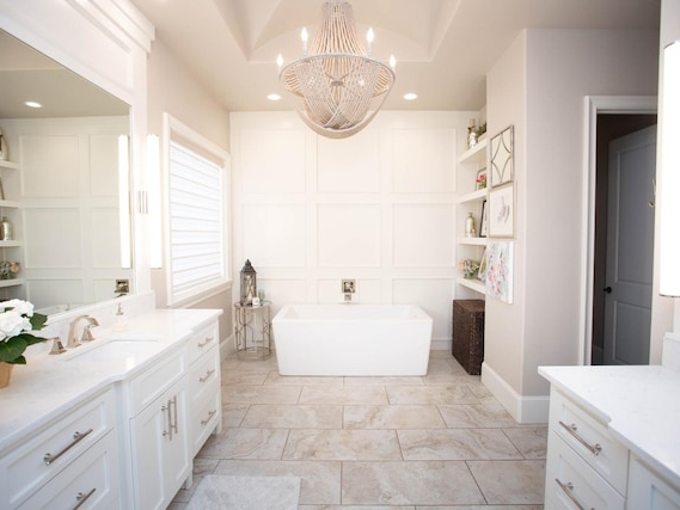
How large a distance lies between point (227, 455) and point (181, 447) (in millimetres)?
502

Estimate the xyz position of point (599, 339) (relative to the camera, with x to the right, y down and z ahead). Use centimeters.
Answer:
(274, 90, 370)

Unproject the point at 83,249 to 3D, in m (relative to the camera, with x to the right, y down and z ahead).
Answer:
(-1.33, -0.03, 1.82)

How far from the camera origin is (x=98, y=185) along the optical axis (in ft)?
6.29

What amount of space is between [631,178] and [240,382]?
156 inches

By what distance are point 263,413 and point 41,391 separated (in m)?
1.77

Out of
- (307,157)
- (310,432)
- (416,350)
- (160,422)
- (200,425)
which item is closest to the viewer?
(160,422)

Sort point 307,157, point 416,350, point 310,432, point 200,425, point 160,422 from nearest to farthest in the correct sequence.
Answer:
point 160,422, point 200,425, point 310,432, point 416,350, point 307,157

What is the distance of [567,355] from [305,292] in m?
2.64

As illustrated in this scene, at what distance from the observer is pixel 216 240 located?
12.7ft

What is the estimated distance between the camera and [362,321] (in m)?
3.36

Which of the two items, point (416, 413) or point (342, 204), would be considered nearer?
point (416, 413)

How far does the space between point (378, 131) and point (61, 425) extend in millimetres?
3786

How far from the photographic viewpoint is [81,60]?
183cm

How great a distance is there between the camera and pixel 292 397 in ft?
9.79

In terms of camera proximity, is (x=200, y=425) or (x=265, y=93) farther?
(x=265, y=93)

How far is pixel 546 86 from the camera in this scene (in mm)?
2465

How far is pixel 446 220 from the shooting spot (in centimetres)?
411

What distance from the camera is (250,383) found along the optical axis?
3.25 meters

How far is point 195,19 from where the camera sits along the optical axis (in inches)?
92.5

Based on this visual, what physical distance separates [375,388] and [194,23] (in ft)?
10.3

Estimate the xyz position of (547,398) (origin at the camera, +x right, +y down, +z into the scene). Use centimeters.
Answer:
(152, 105, 256)
